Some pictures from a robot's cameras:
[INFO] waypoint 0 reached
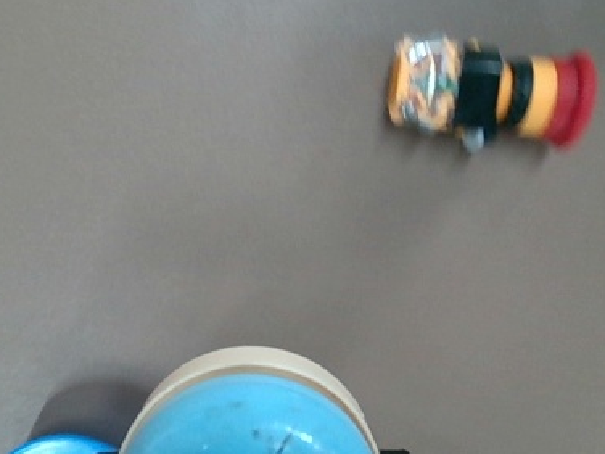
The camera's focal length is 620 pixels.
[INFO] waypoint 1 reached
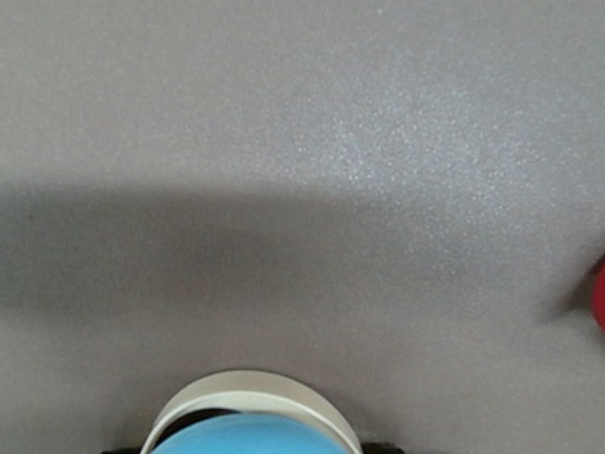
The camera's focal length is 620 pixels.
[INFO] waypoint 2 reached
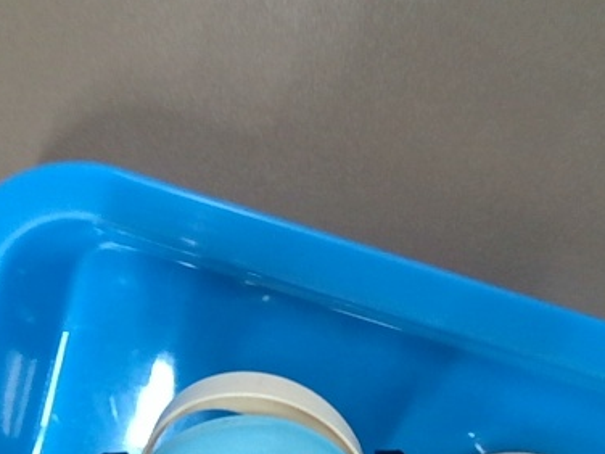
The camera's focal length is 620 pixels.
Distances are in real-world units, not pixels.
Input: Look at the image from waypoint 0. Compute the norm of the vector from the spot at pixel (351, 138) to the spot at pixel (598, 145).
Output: About 111 millimeters.
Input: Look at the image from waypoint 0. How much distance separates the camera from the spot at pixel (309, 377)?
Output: I'd estimate 140 millimeters.
